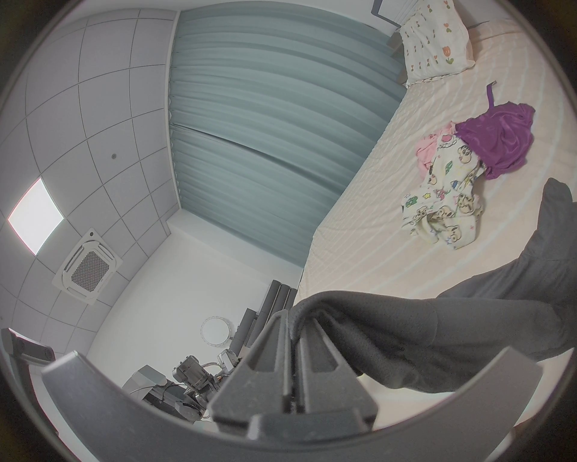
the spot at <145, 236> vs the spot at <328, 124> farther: the spot at <145, 236>
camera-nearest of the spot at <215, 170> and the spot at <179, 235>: the spot at <215, 170>
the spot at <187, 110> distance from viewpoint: 1.47 metres
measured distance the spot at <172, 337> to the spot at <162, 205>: 2.31 metres
